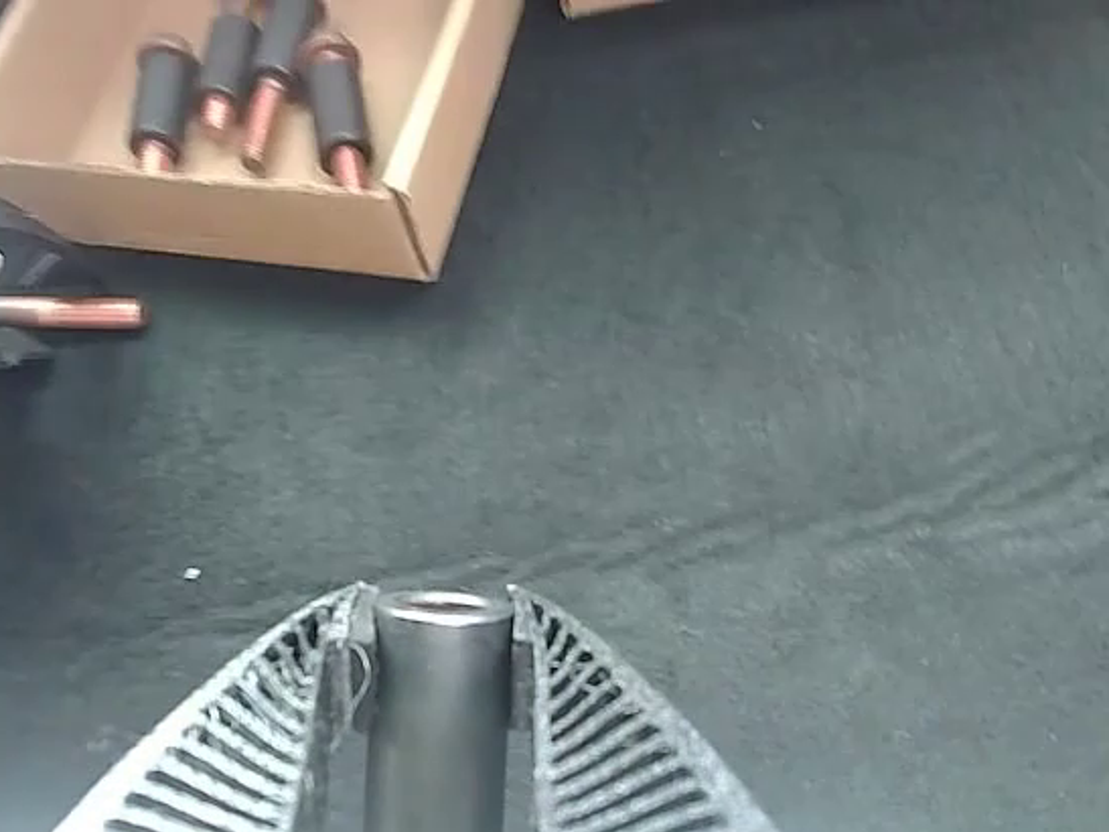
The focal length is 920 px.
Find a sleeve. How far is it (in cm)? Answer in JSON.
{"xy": [434, 770], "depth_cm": 12.2}
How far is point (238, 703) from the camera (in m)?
0.104
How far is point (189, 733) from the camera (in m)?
0.099
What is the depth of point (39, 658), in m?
0.268
